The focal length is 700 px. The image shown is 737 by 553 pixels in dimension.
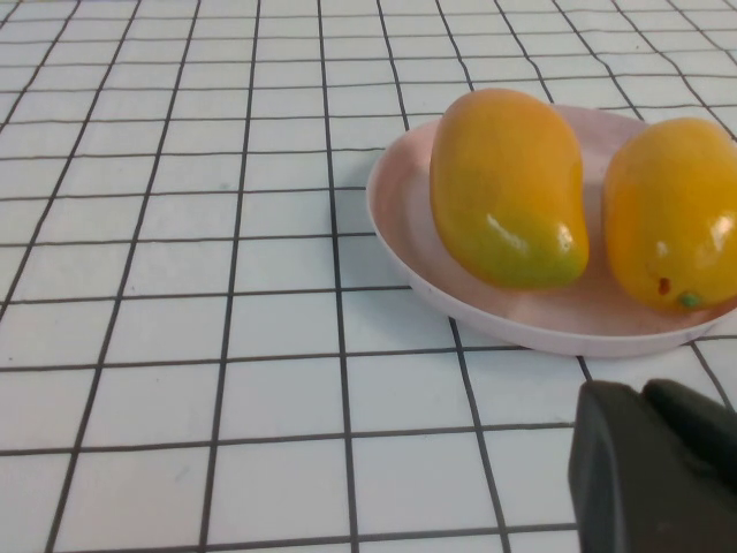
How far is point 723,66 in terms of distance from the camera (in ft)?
1.615

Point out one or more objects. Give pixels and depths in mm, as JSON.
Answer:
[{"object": "pink plate", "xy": [397, 220], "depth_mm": 347}]

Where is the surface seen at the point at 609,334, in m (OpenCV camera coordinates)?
(0.102, 0.018, 0.293)

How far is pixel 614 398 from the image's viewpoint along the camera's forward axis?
103 mm

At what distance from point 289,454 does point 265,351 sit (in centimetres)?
5.2

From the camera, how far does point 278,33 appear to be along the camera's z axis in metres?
0.526

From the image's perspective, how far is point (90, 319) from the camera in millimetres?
301

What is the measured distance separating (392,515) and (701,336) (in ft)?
0.515

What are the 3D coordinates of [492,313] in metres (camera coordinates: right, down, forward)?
(0.055, 0.009, 0.301)

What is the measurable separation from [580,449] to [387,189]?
264mm

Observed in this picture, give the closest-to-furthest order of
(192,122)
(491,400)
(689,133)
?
(491,400), (689,133), (192,122)

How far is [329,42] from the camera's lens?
51.7 centimetres

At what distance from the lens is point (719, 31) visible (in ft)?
1.760

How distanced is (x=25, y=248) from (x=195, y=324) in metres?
0.102

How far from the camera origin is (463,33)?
0.533 metres

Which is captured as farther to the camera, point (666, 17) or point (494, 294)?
point (666, 17)

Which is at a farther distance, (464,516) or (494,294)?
(494,294)

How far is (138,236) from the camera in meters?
0.343
